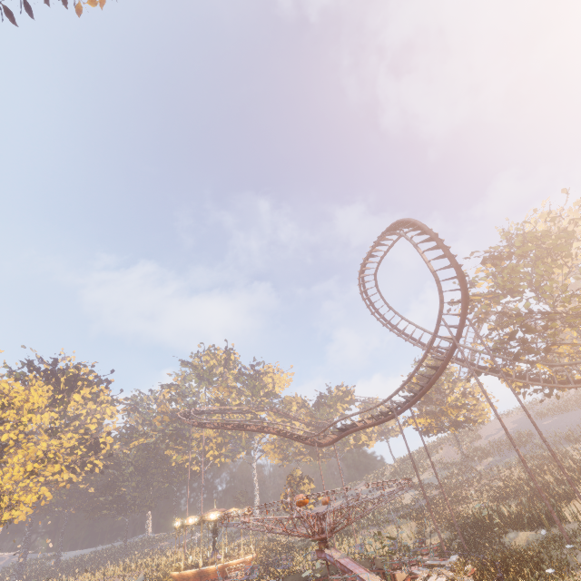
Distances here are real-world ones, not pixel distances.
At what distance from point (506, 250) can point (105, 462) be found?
89085 mm

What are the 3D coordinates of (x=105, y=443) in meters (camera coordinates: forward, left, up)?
(45.72, 29.07, -24.07)

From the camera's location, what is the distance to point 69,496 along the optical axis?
212 ft

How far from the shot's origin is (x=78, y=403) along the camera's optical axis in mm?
50656

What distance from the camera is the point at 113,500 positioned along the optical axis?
55.9m

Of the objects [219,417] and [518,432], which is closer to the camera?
[518,432]

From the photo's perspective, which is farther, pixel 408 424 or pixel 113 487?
pixel 113 487

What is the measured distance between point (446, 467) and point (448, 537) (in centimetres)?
3047

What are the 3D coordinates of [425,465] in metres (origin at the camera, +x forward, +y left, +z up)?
(53.50, -24.83, -32.18)

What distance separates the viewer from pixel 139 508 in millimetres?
57969

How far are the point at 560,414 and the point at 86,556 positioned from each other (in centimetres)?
9602

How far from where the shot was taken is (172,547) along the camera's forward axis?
177 feet

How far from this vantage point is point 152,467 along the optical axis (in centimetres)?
6481

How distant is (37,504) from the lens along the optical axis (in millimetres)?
57344

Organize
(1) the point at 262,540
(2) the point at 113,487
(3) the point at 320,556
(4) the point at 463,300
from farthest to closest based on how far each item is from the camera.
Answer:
(2) the point at 113,487 → (1) the point at 262,540 → (4) the point at 463,300 → (3) the point at 320,556

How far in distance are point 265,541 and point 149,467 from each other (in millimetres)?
35113

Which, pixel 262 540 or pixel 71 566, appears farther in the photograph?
pixel 71 566

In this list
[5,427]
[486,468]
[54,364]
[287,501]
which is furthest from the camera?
[54,364]

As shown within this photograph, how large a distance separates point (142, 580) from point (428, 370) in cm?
4449

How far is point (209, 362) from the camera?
74750 millimetres

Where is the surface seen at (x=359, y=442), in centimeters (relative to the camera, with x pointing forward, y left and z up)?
(5691, -1360, -2979)

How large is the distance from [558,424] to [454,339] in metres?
44.2

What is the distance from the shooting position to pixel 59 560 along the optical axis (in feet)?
190
